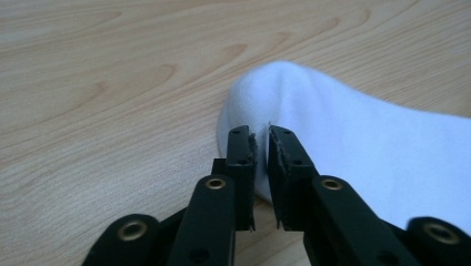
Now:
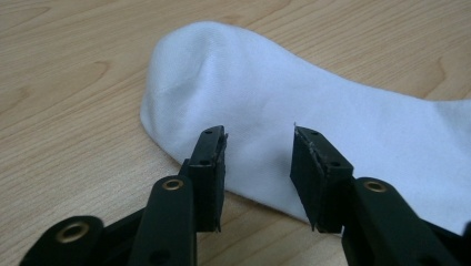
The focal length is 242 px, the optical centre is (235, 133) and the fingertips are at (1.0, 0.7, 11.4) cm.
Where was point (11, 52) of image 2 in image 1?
[89, 50]
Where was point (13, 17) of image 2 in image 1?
[90, 19]
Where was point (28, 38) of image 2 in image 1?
[103, 38]
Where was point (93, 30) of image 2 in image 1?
[160, 35]
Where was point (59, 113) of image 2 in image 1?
[132, 108]
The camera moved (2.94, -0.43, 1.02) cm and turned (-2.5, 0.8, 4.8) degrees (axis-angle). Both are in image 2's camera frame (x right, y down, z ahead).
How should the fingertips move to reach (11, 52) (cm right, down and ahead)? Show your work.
Match in image 1: (89, 50)
Lens distortion: small
Corrected for the turn = (89, 50) rotated by (2.5, -0.8, -4.8) degrees = (75, 50)
Parallax in x = 75 - 11 = 64 px
Pixels from centre = 75 - 235 = -160 px
Depth = (focal length * move right - pixels from centre * move ahead) / parallax = (242 * 2.94 - (-160) * 1.02) / 64 = (711.48 - (-163.2)) / 64 = 874.68 / 64 = 13.7 cm
Right of the camera = (x - centre x) * depth / focal length = (11 - 235) * 13.7 / 242 = -12.7 cm
Down from the camera = (y - centre y) * depth / focal length = (52 - 133) * 13.7 / 242 = -4.6 cm
Offset = (right, down, depth) - fingertips = (-12.7, -4.6, 13.7) - (1.0, 0.7, 11.4) = (-13.7, -5.3, 2.3) cm
Between the fingers? no
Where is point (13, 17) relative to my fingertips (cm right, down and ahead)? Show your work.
Match in image 1: (90, 19)
Lens distortion: small
Corrected for the turn = (90, 19) rotated by (2.5, -0.8, -4.8) degrees = (72, 18)
Parallax in x = 72 - 13 = 59 px
Pixels from centre = 72 - 235 = -163 px
Depth = (focal length * move right - pixels from centre * move ahead) / parallax = (242 * 2.94 - (-163) * 1.02) / 59 = (711.48 - (-166.26)) / 59 = 877.74 / 59 = 14.9 cm
Right of the camera = (x - centre x) * depth / focal length = (13 - 235) * 14.9 / 242 = -13.7 cm
Down from the camera = (y - centre y) * depth / focal length = (17 - 133) * 14.9 / 242 = -7.1 cm
Offset = (right, down, depth) - fingertips = (-13.7, -7.1, 14.9) - (1.0, 0.7, 11.4) = (-14.7, -7.8, 3.5) cm
Between the fingers? no
